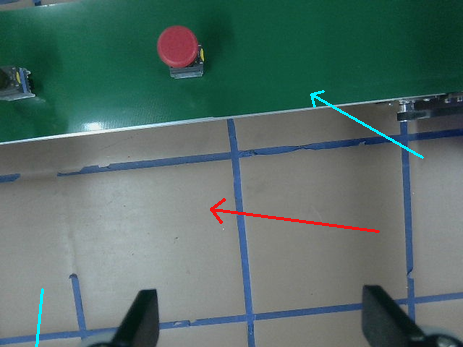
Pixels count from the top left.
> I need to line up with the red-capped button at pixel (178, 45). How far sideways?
left 6.5 centimeters
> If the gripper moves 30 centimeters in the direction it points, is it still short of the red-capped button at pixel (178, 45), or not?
no
